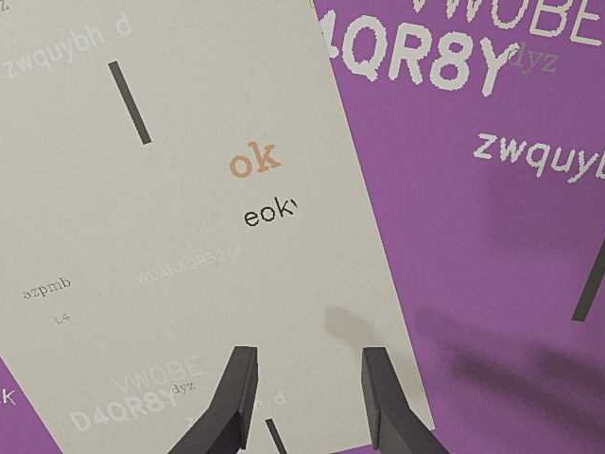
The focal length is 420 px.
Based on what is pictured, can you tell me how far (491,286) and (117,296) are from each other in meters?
0.186

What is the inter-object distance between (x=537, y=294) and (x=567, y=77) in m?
0.101

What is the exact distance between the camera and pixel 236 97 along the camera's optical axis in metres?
0.182

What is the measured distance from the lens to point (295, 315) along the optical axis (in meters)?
0.215

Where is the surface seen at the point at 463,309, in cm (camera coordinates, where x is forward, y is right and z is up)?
(21.0, 8.1, -4.2)

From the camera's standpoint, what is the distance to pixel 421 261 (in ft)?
0.665

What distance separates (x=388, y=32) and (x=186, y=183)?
0.109m

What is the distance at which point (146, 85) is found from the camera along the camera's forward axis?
182 millimetres

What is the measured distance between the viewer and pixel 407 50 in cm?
17.3

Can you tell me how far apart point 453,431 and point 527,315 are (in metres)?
0.080

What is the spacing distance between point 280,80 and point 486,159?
0.097m

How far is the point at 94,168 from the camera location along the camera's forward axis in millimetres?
195

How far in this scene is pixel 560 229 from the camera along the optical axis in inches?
7.67

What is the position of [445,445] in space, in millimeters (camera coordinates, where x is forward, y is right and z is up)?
(238, 81, -124)

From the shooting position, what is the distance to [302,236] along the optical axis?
0.659 feet

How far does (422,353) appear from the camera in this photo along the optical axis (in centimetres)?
21.9

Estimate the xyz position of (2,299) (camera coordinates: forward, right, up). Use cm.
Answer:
(21.8, -15.2, -3.7)

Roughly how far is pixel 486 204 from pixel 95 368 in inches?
8.53
